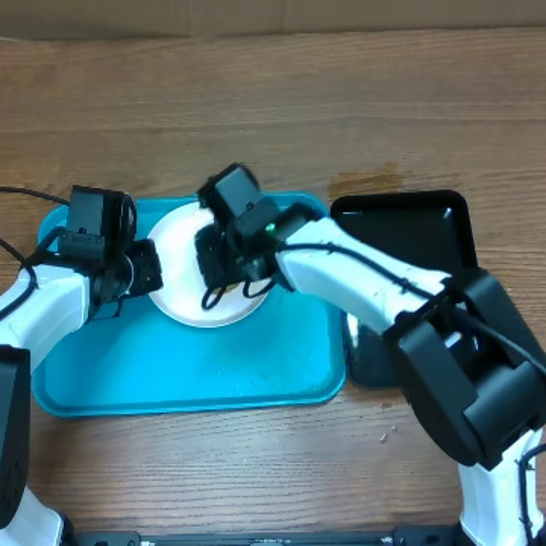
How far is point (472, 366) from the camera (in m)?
0.524
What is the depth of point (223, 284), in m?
0.841
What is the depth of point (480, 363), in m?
0.523
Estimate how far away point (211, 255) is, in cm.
84.0
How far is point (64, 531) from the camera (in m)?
0.698
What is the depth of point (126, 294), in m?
0.848
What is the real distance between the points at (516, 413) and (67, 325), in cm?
37.8
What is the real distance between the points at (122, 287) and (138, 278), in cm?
4.2
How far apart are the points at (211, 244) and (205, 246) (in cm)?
0.8
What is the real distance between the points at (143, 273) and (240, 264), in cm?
12.3
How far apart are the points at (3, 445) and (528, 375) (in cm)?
37.5
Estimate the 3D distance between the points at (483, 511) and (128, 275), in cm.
44.6
